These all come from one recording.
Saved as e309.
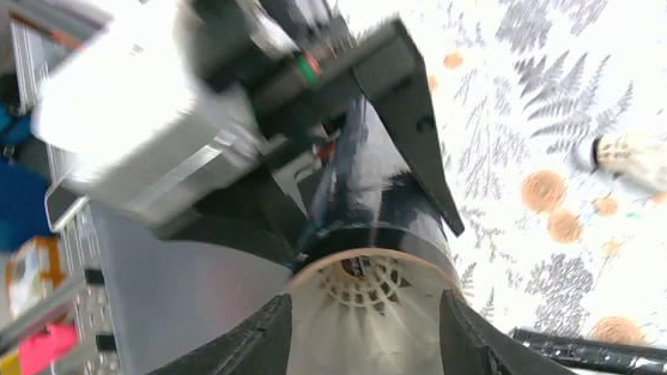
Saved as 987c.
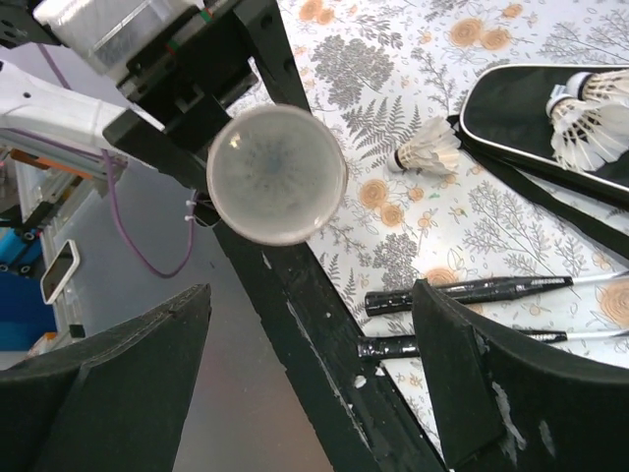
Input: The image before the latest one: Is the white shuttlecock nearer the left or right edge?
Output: Right.
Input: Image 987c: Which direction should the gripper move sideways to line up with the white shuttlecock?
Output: Right.
